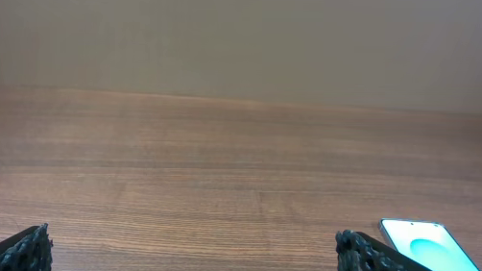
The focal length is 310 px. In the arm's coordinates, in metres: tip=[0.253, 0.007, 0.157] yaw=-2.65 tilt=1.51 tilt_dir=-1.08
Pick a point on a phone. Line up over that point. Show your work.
Phone: at (421, 239)
Where the gripper would land: below the image
Offset right in the image ≈ 0.243 m
Offset up in the image ≈ 0.163 m
Image right, in the arm's axes = (cos(yaw), sin(yaw)) = (cos(-2.65), sin(-2.65)) = (-0.882, -0.472)
Image up, in the arm's axes = (-sin(yaw), cos(yaw)) = (0.472, -0.882)
Move = offset right × image right + offset up × image up = 0.243 × (-0.882, -0.472) + 0.163 × (0.472, -0.882) = (-0.137, -0.258) m
New position = tip + move = (0.253, 0.007) + (-0.137, -0.258) = (0.116, -0.251) m
Distance to move = √((-0.137)² + (-0.258)²) = 0.292 m
Lined up to begin with (within 0.02 m)? 0.292 ≥ 0.02, so no
